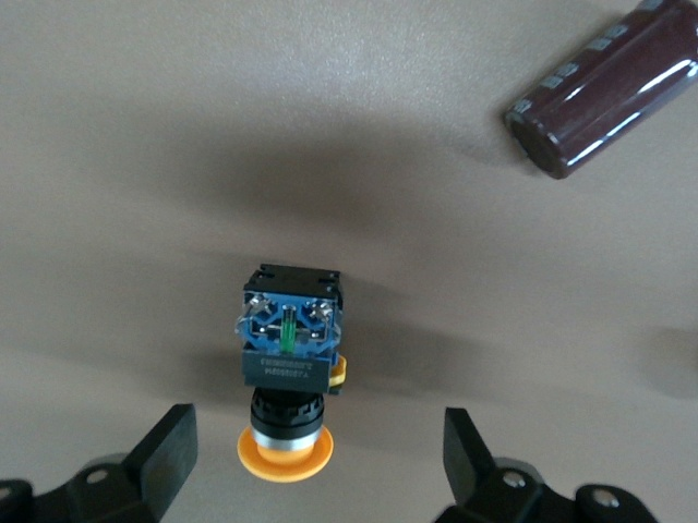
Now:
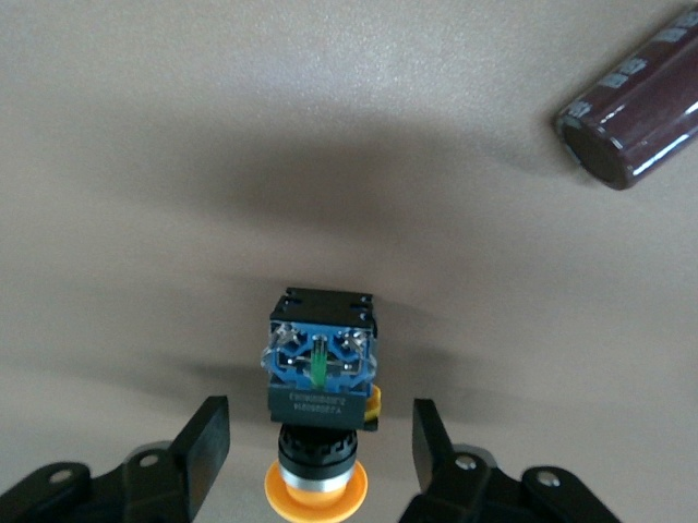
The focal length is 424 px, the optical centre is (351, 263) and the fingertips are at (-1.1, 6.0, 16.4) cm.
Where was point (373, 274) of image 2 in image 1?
[342, 253]
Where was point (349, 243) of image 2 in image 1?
[320, 224]
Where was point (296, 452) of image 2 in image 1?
[266, 414]
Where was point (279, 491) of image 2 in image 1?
[251, 452]
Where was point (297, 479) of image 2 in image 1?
[267, 440]
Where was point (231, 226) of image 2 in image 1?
[211, 207]
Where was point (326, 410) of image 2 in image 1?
[294, 374]
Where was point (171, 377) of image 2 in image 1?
[157, 359]
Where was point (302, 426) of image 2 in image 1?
[272, 389]
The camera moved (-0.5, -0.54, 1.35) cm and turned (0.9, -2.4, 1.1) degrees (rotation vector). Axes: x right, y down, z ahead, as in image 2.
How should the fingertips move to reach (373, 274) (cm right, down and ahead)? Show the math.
Match in image 1: (342, 253)
Lens distortion: small
Without the rotation = (342, 253) rotated by (-0.9, 2.4, -1.1) degrees = (360, 260)
Parallax in y = 260 - 274 = -14 px
Pixels from centre = 260 - 263 = -3 px
Depth = (focal length × move down - pixels from centre × move ahead) / parallax = (424 × (-0.54) - (-3) × 1.35) / (-14) = (-228.96 - (-4.05)) / (-14) = -224.91 / (-14) = 16.1 cm
Right of the camera = (x - centre x) × depth / focal length = (373 - 351) × 16.1 / 424 = 0.8 cm
Down from the camera = (y - centre y) × depth / focal length = (274 - 263) × 16.1 / 424 = 0.4 cm
From the fingertips = (right, down, depth) - fingertips = (0.8, 0.4, 16.1) - (-1.1, 6.0, 16.4) = (1.9, -5.6, -0.3) cm
Between the fingers? no
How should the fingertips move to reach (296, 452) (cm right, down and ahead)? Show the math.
Match in image 1: (266, 414)
Lens distortion: small
Without the rotation = (266, 414) rotated by (-0.9, 2.4, -1.1) degrees = (287, 422)
Parallax in y = 422 - 452 = -30 px
Pixels from centre = 422 - 263 = 159 px
Depth = (focal length × move down - pixels from centre × move ahead) / parallax = (424 × (-0.54) - 159 × 1.35) / (-30) = (-228.96 - 214.65) / (-30) = -443.61 / (-30) = 14.8 cm
Right of the camera = (x - centre x) × depth / focal length = (296 - 351) × 14.8 / 424 = -1.9 cm
Down from the camera = (y - centre y) × depth / focal length = (452 - 263) × 14.8 / 424 = 6.6 cm
From the fingertips = (right, down, depth) - fingertips = (-1.9, 6.6, 14.8) - (-1.1, 6.0, 16.4) = (-0.8, 0.6, -1.6) cm
Between the fingers? yes
